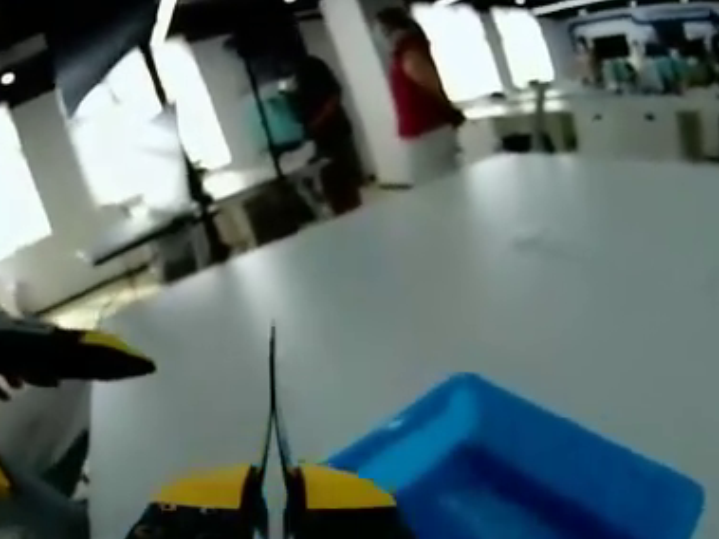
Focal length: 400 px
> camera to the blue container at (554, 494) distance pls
0.18 metres.
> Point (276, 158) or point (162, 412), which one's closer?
Point (162, 412).
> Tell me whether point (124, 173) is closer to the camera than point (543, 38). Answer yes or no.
Yes.
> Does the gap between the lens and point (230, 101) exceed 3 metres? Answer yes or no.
Yes.
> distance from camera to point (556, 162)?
0.93 metres.
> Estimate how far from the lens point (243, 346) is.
0.44 metres.
